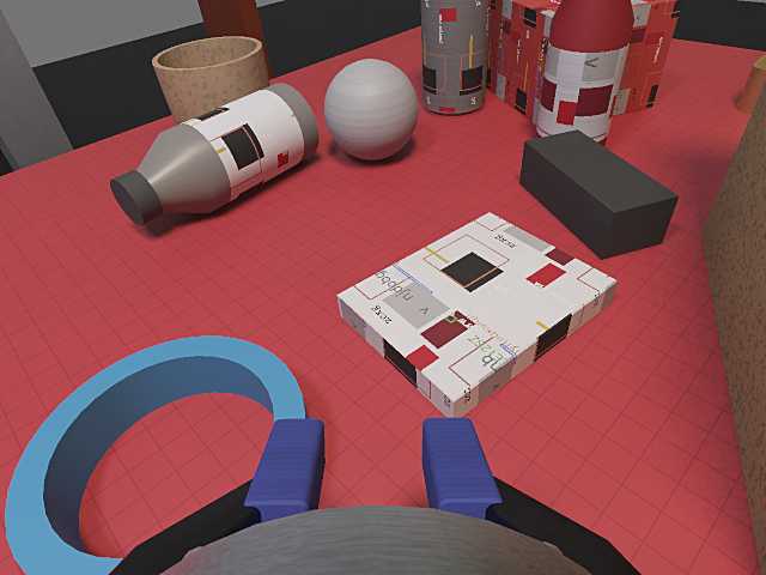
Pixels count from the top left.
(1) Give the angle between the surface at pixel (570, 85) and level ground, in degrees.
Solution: 90
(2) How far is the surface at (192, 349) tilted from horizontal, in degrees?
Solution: 0
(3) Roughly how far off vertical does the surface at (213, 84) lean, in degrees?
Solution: 1
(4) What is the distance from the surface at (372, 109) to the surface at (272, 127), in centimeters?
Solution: 6.6
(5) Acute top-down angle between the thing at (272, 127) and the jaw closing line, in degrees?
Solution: 50
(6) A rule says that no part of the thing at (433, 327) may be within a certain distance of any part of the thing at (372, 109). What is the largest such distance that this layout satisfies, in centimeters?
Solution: 9.7
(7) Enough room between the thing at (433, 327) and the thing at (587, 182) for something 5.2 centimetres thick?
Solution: No.
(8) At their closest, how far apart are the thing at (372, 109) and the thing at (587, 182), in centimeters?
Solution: 7.8
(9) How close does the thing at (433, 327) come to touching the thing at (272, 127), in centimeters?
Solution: 12.2
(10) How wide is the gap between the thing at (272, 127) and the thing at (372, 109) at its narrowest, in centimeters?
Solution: 0.6
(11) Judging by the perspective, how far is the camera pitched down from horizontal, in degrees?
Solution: 41
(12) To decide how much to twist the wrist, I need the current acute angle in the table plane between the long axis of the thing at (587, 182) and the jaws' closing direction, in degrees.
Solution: 74
